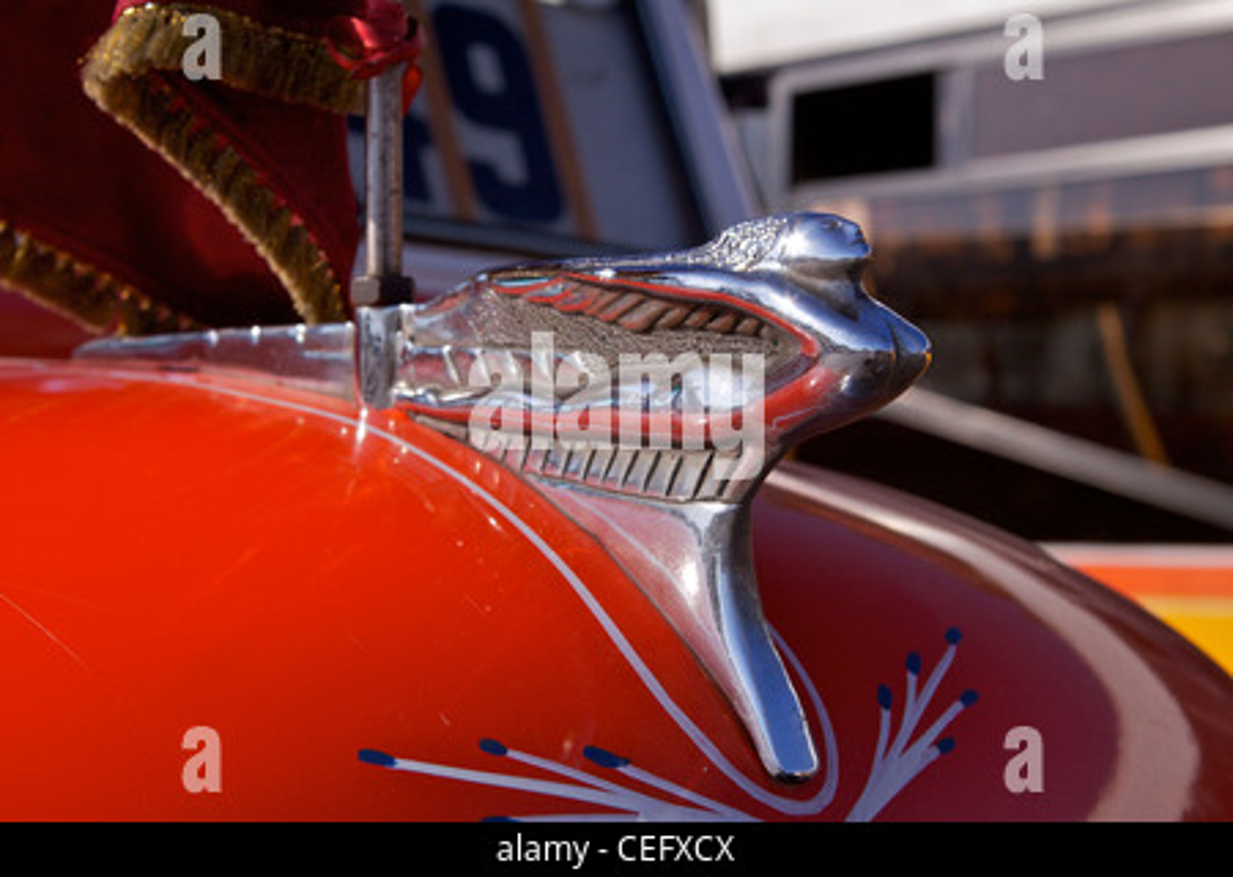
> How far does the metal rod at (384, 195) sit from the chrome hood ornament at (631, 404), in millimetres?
about 173 mm
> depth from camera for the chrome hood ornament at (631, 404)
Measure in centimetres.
about 65.8 cm
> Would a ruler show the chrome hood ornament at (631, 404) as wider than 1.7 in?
yes
